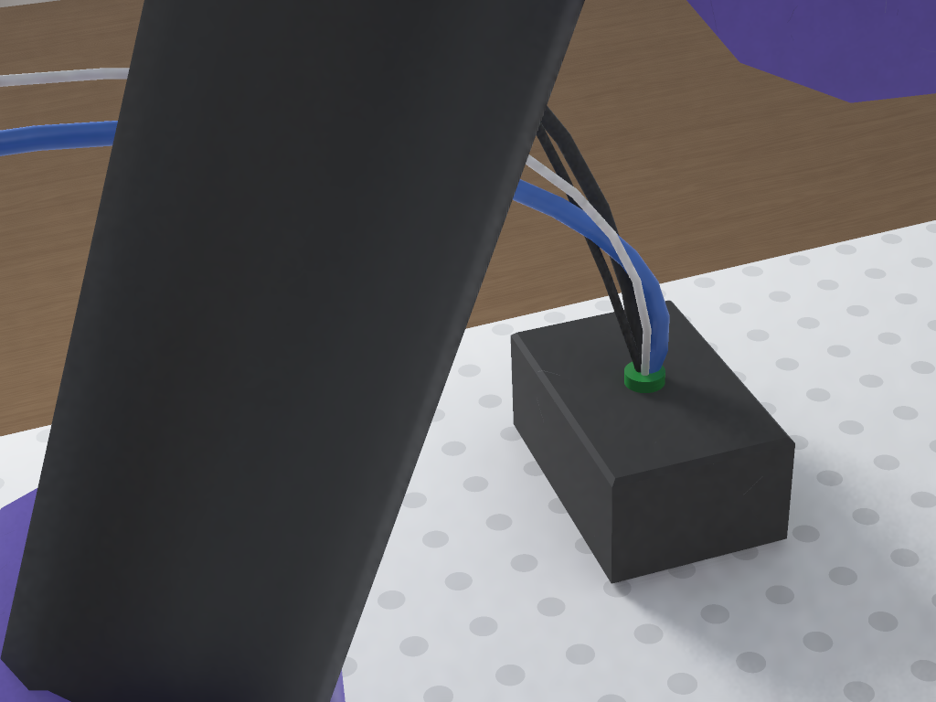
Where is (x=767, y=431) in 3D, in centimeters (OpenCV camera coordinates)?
(10.7, 2.9, 55.2)

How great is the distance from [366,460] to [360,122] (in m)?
0.064

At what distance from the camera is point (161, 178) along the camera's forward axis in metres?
0.233

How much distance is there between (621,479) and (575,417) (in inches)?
1.56

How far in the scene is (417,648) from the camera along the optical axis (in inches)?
21.06

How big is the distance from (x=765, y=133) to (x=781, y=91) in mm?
163

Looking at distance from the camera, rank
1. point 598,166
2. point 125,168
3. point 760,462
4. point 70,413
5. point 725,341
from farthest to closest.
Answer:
point 598,166 > point 725,341 > point 760,462 > point 70,413 > point 125,168

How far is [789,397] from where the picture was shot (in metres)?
0.653

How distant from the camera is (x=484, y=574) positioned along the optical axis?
56.6cm

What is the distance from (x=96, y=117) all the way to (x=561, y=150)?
81.71 inches

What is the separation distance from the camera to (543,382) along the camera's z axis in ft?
1.928

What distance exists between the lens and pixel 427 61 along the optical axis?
0.217 m

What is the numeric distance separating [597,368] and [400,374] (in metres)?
0.345

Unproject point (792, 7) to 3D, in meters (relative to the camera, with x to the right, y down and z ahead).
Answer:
(0.046, -0.049, 0.220)

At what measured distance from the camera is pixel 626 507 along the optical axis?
539 millimetres

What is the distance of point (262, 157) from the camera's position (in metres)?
0.223

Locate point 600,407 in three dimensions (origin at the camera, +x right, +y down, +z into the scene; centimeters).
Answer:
(4.9, 2.1, 56.9)

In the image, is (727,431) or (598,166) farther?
(598,166)

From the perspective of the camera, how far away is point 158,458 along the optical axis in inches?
9.84

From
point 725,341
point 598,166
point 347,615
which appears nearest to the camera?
point 347,615

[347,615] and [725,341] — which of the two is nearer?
[347,615]

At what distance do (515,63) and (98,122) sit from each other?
27.2 cm

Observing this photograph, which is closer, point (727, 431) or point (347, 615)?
point (347, 615)
